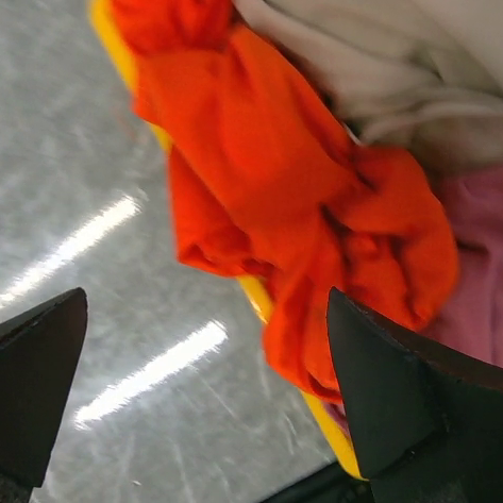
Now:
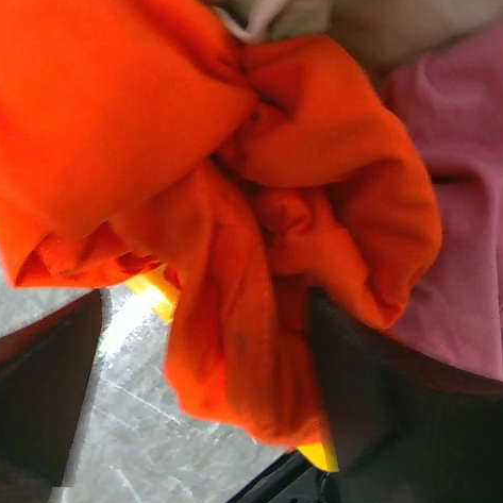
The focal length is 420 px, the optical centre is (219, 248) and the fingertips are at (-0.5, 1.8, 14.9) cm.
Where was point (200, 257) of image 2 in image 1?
[304, 263]
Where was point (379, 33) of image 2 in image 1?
[441, 154]
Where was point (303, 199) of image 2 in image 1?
[374, 241]
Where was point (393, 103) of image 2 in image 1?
[442, 196]
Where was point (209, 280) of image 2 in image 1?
[305, 279]
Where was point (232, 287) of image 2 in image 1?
[319, 287]
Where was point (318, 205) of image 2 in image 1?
[383, 247]
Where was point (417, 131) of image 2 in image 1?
[454, 215]
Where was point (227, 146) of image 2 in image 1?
[333, 202]
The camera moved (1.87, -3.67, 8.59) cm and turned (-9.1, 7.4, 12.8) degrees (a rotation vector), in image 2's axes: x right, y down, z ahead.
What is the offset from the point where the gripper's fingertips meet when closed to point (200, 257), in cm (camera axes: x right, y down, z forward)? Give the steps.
Same point in image 1: (304, 263)
Lens distortion: small
Without the rotation = (304, 263) rotated by (9.1, -7.4, -12.8) degrees = (243, 184)
Shift in y = 184 − 257 = -73 px
Pixels from centre = 184 − 248 = -64 px
Depth = (focal length × move down − pixels from centre × move ahead) ÷ shift = (420 × (-3.67) − (-64) × 8.59) ÷ (-73) = (-1541.4 − (-549.76)) ÷ (-73) = -991.64 ÷ (-73) = 13.6 cm
Right of the camera = (x − centre x) × depth ÷ focal length = (200 − 219) × 13.6 ÷ 420 = -0.6 cm
Down from the camera = (y − centre y) × depth ÷ focal length = (257 − 248) × 13.6 ÷ 420 = 0.3 cm
From the fingertips = (right, down, depth) − fingertips = (-0.6, 0.3, 13.6) − (-0.5, 1.8, 14.9) = (-0.1, -1.5, -1.3) cm
Would the fingertips close on that exact spot? no
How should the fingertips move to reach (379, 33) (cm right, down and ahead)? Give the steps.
Same point in image 1: (441, 154)
Lens distortion: small
Without the rotation = (441, 154) rotated by (9.1, -7.4, -12.8) degrees = (353, 47)
Shift in x = 353 − 379 = -26 px
Pixels from centre = 353 − 219 = 134 px
Depth = (focal length × move right − pixels from centre × move ahead) ÷ shift = (420 × 1.87 − 134 × 8.59) ÷ (-26) = (785.4 − 1151.06) ÷ (-26) = -365.66 ÷ (-26) = 14.1 cm
Right of the camera ≈ 5.4 cm
Down from the camera ≈ -7.4 cm
From the fingertips = (right, down, depth) − fingertips = (5.4, -7.4, 14.1) − (-0.5, 1.8, 14.9) = (5.9, -9.2, -0.8) cm
Would the fingertips close on that exact spot? no
